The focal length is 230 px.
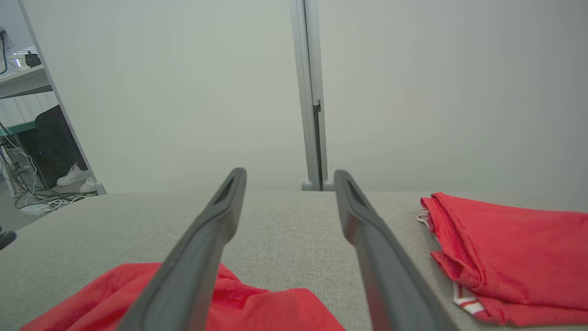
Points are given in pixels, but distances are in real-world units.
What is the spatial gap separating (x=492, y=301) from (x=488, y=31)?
0.590m

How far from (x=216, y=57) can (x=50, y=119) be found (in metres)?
1.652

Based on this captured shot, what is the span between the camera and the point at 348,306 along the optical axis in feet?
0.710

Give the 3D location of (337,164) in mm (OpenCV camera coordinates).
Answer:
(141, 7, 709)

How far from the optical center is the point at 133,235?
0.369 metres

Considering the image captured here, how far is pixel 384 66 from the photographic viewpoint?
57.5cm

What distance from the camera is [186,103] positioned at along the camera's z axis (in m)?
0.747

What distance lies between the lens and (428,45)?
535 millimetres

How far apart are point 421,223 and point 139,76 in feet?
2.972

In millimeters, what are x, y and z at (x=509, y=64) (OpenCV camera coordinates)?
(514, -230, 511)

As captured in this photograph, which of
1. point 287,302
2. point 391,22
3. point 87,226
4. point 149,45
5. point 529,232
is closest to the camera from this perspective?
point 287,302

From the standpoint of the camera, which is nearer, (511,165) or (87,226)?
(87,226)

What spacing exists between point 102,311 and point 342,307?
21.2 cm

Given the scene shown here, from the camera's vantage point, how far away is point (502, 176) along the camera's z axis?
1.999 ft

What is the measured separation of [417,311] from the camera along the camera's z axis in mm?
51

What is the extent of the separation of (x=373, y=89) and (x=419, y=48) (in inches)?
5.44

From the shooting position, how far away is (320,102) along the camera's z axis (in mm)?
650

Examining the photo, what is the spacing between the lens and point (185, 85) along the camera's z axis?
2.373 feet

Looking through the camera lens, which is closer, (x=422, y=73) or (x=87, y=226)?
(x=87, y=226)

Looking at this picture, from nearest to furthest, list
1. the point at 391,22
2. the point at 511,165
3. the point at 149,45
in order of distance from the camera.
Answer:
the point at 391,22 < the point at 511,165 < the point at 149,45

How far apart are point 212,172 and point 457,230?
765mm

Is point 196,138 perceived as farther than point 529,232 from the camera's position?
Yes

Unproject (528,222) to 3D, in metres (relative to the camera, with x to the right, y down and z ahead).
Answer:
(0.284, 0.074, 0.258)
